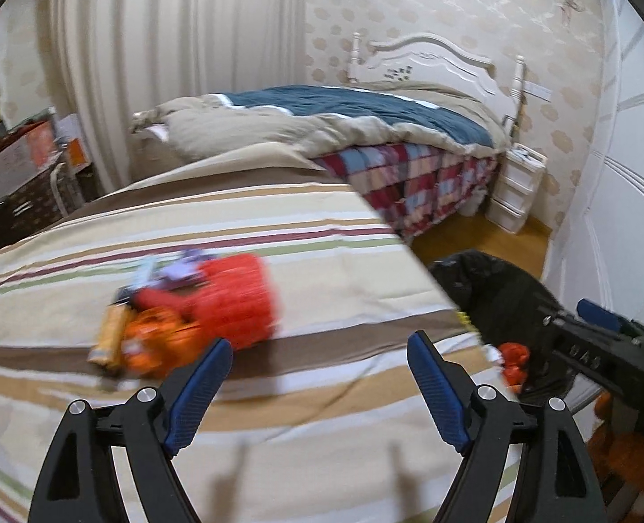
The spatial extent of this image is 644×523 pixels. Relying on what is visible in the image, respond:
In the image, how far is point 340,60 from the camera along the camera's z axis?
7.049 feet

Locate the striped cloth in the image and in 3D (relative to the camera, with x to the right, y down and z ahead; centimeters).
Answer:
[315,458], at (-0.3, 10.7, 12.1)

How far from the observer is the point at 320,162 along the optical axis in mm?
520

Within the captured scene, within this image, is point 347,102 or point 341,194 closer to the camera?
point 341,194

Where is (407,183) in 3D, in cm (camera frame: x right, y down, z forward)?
(25.8, -23.4, 77.1)

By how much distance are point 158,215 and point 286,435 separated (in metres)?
0.304

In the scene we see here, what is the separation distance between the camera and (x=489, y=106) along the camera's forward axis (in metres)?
1.487

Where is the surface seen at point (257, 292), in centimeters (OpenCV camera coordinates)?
(-3.4, 1.7, 14.3)

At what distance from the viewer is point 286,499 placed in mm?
101

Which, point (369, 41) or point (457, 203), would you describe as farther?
point (369, 41)

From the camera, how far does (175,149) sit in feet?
1.863

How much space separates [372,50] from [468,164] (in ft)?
5.707

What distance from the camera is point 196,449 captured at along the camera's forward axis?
0.117m

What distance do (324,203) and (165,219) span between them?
20.3 centimetres

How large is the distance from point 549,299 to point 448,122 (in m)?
0.948

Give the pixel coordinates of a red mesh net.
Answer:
(231,298)

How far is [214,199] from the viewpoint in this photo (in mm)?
334

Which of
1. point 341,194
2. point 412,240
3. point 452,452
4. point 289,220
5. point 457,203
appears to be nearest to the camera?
point 452,452

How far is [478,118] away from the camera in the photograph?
1281mm
